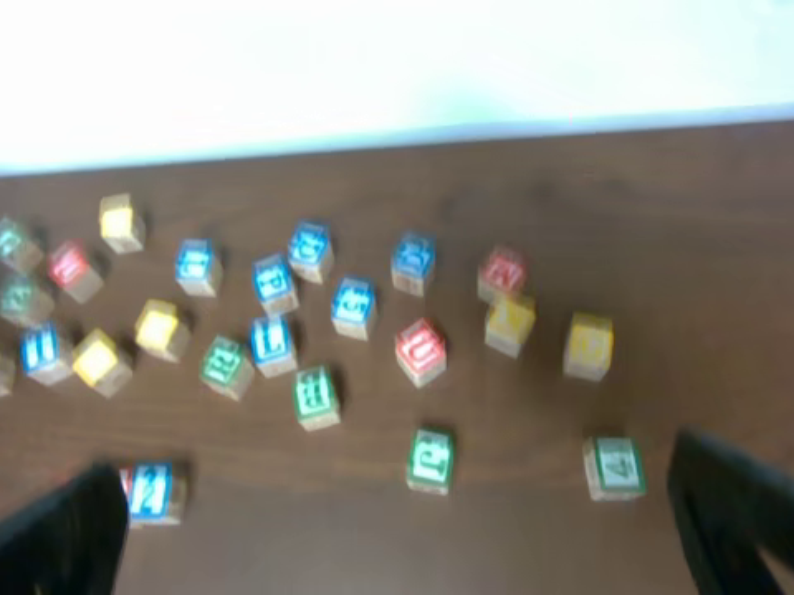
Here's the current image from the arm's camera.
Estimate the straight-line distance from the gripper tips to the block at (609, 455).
33.2 cm.

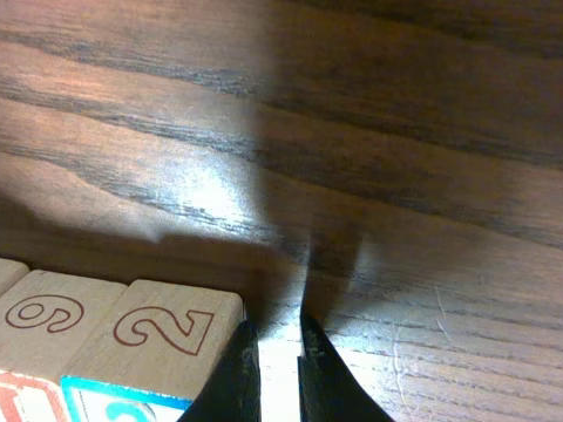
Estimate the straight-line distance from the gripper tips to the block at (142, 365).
3.1 cm.

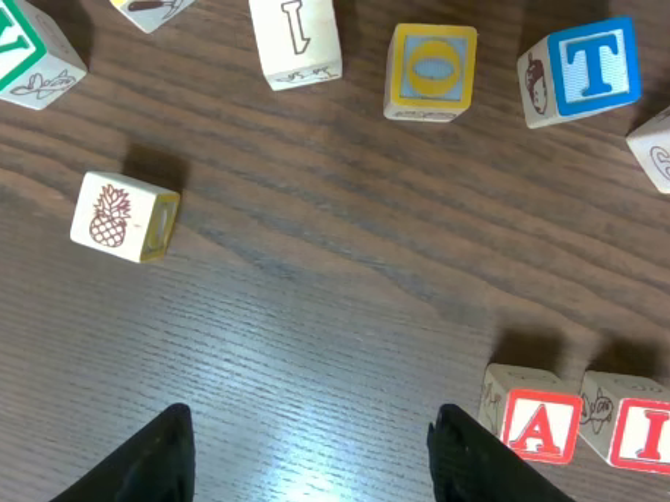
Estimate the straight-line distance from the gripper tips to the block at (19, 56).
18.1 cm.

